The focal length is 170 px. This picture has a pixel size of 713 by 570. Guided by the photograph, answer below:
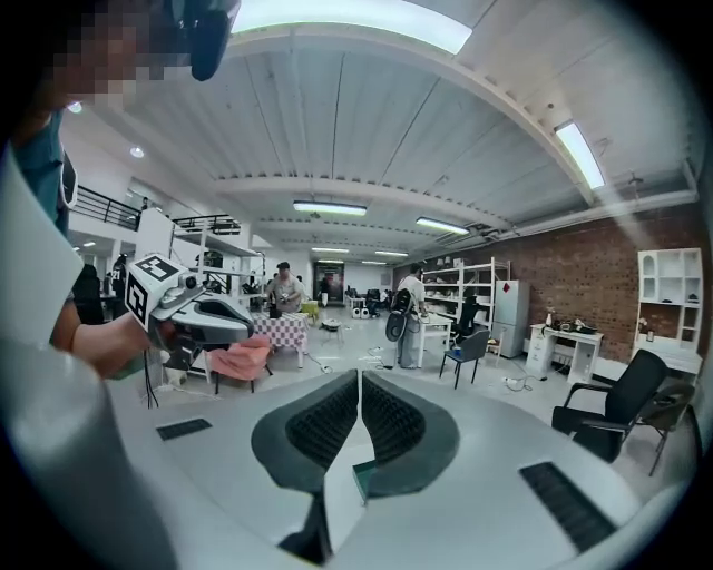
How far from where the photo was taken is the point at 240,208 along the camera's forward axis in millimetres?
3312

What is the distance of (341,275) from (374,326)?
238.1 centimetres

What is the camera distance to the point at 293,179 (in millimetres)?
2491

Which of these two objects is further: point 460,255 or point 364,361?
point 460,255

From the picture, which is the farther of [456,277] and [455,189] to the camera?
[456,277]

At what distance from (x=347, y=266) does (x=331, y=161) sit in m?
4.50

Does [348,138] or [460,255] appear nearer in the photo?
[348,138]

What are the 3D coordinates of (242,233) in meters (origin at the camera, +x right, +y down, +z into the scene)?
(-3.047, -1.428, 3.808)

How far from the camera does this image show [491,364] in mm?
2605

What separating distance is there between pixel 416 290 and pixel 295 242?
5.08 metres

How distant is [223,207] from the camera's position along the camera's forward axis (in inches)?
111.89

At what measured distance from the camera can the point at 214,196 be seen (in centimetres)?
241.9

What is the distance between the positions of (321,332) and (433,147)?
16.151 ft

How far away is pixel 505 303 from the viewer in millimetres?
2980

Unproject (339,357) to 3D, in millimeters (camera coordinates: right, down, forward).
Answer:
(-375, 1396, 3172)

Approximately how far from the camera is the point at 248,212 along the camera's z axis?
3723 millimetres

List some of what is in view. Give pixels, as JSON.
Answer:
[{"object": "box", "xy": [363, 470]}]

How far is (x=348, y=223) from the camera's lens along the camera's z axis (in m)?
4.68
